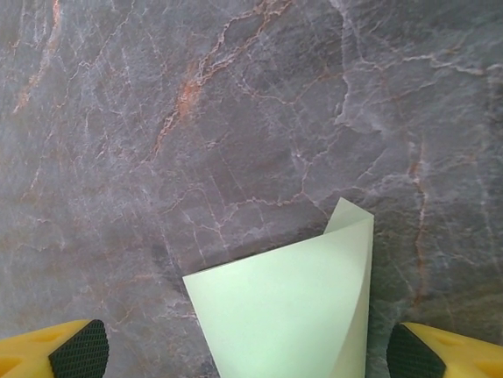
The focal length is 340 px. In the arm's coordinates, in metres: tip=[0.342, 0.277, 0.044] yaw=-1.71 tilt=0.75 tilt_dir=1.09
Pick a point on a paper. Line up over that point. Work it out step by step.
Paper: at (282, 311)
Going straight down, the gripper lands at: (299, 301)
Error right in the image ≈ -0.005 m
Error up in the image ≈ -0.006 m
Image right, in the arm's axes = (cos(yaw), sin(yaw)) = (cos(-1.71), sin(-1.71)) = (-0.139, -0.990)
Image up, in the arm's axes = (-sin(yaw), cos(yaw)) = (0.990, -0.139)
Move = error right · image right + error up · image up = -0.005 · (-0.139, -0.990) + (-0.006) · (0.990, -0.139) = (-0.005, 0.006) m
New position = tip + move = (0.342, 0.277) + (-0.005, 0.006) = (0.337, 0.283) m
Distance to move = √((-0.005)² + 0.006²) = 0.008 m
Lined up already (within 0.02 m)? 0.008 < 0.02, so yes
